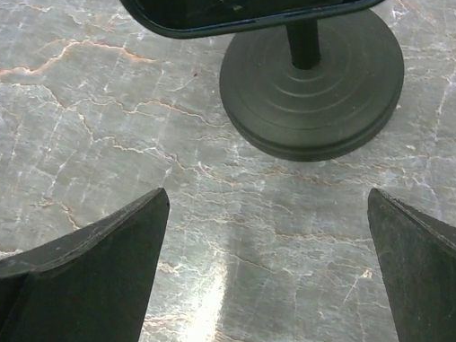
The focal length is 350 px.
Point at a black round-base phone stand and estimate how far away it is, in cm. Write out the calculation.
Position in the image: (308, 98)
Endpoints: (224, 104), (403, 77)
Apparent span = √((403 − 224)² + (104 − 77)²) = 181 px
Actual span ≈ 10.5 cm
Depth = focal length × actual span ÷ apparent span = 350 × 10.5 ÷ 181 = 20.3 cm
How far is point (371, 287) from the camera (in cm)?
17.4
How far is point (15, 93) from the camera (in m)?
0.264
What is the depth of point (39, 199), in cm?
22.6
